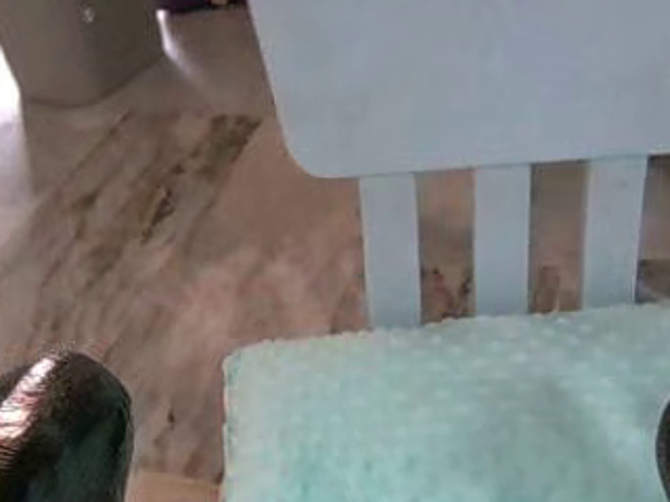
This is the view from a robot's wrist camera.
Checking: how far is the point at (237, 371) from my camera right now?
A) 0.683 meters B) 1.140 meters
A
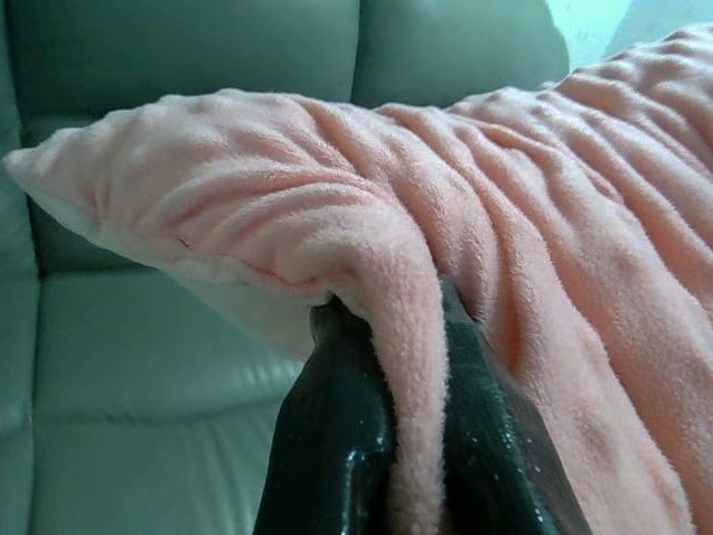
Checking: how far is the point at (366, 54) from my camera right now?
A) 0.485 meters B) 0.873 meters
B
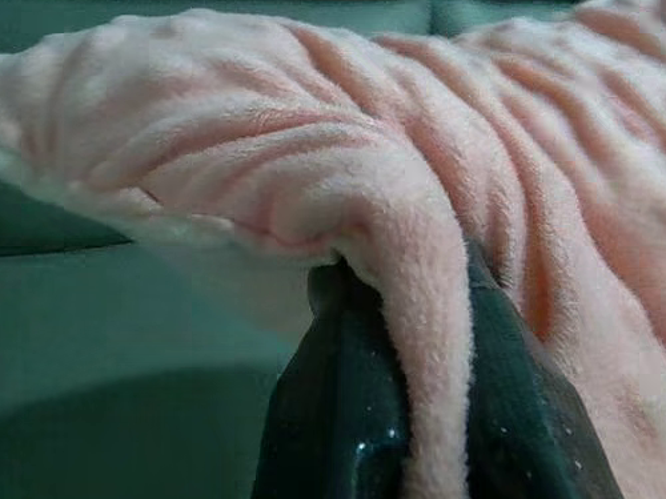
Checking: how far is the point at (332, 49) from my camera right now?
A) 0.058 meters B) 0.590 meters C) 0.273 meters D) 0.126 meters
D
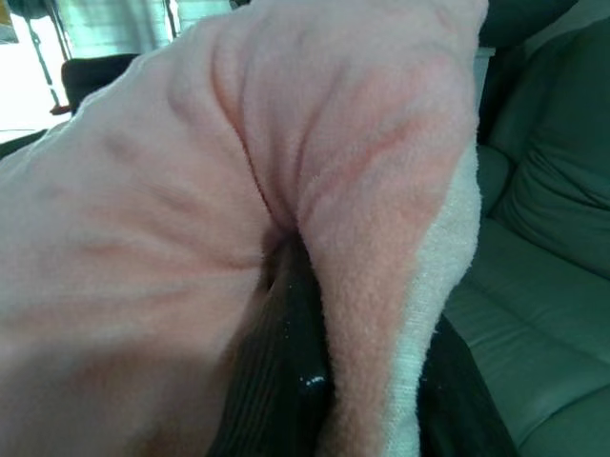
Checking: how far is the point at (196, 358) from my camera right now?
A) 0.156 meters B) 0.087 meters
B
